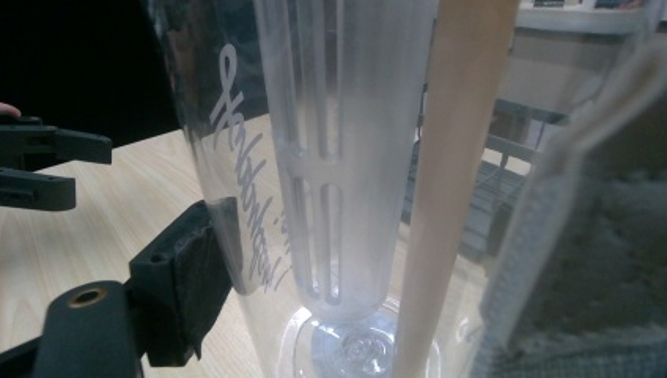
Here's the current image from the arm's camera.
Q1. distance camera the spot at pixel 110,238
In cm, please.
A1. about 30.3 centimetres

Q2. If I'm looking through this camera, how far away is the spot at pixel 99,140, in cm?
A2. about 28.8 centimetres

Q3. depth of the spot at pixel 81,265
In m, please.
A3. about 0.274 metres

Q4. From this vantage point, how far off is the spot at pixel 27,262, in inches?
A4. about 11.0 inches

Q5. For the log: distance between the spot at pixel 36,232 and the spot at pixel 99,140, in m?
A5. about 0.112 metres

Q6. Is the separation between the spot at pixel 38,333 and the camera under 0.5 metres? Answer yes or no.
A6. yes

